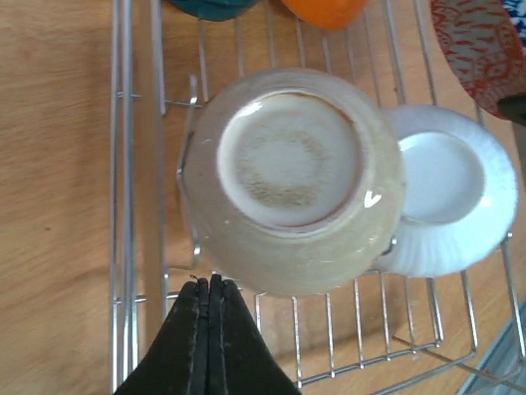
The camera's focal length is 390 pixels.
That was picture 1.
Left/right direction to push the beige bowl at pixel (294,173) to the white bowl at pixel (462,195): right.
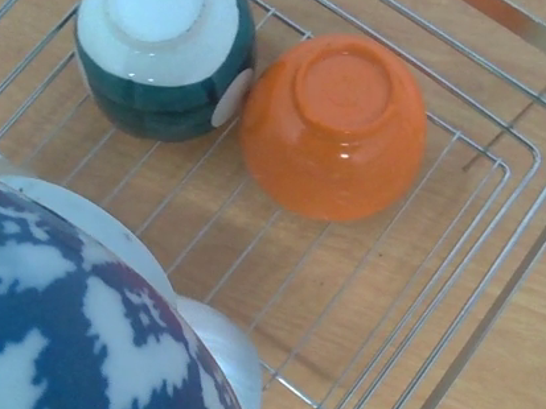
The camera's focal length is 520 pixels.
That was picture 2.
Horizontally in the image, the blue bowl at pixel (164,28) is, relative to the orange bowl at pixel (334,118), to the left.
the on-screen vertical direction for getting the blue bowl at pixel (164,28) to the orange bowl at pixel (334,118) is down
